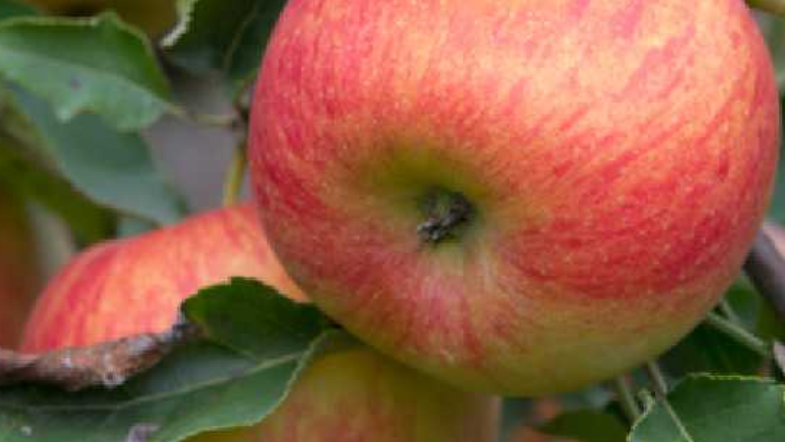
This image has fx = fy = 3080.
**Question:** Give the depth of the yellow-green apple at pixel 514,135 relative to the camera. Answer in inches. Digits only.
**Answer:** 17.3

